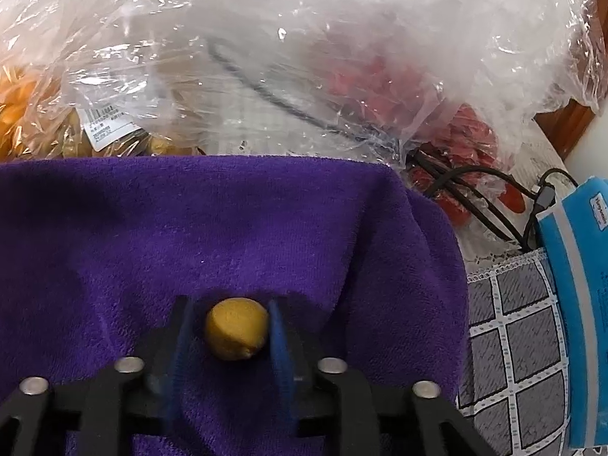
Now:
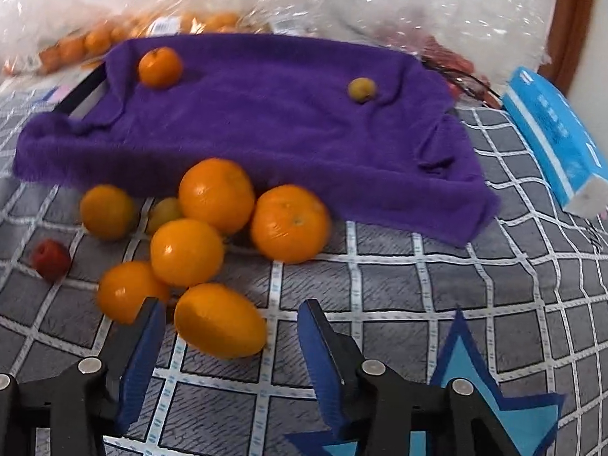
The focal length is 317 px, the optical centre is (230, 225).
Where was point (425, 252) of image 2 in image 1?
out of view
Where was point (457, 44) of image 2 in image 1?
[465, 85]
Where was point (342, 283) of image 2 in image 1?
out of view
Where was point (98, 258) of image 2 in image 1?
out of view
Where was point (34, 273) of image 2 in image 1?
out of view
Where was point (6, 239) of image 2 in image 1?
out of view
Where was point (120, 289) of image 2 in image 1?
out of view
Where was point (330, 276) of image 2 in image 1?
out of view
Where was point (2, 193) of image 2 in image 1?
out of view
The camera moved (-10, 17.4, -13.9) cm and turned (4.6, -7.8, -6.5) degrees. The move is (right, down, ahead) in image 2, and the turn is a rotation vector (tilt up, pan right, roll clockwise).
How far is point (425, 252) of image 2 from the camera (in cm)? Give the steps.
In image 1: out of view, so can't triangulate
Estimated depth ≈ 16.1 cm
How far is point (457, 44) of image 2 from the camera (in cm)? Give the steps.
In image 1: (465, 85)
Lens distortion: too large to triangulate
Estimated depth ≈ 28.9 cm
